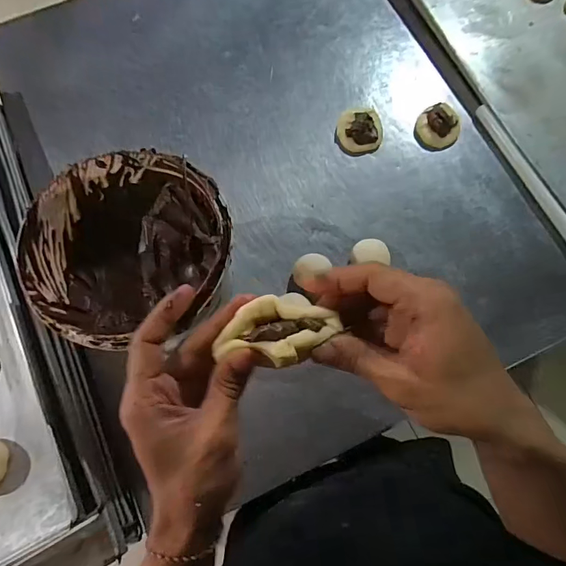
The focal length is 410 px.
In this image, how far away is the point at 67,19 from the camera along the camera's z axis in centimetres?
74.5

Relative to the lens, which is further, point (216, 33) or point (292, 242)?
point (216, 33)

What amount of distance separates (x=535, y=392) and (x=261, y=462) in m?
1.315

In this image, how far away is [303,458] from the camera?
53.2cm

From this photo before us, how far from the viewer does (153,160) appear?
491 millimetres

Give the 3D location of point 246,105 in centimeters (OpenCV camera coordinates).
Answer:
(-6.1, -29.8, 70.2)

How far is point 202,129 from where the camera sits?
689 mm

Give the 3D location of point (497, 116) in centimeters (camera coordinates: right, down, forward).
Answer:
(34.3, -26.5, 65.0)

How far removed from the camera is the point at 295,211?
641 millimetres

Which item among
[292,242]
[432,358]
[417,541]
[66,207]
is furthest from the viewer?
[292,242]

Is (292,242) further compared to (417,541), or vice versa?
(292,242)

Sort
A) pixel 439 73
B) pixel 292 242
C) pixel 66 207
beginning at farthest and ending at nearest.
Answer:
pixel 439 73 → pixel 292 242 → pixel 66 207

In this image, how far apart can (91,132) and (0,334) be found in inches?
13.88

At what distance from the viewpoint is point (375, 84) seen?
693 millimetres

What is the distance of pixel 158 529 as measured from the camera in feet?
0.809

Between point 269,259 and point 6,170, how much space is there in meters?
0.433

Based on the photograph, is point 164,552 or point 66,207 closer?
point 164,552

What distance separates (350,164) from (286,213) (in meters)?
0.135

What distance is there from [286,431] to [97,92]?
2.076 ft

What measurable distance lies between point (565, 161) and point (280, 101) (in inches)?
18.24

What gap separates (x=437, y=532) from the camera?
363 millimetres

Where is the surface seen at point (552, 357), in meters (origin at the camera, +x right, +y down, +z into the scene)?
(0.932, 0.258, 1.384)

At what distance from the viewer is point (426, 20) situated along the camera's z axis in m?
0.699
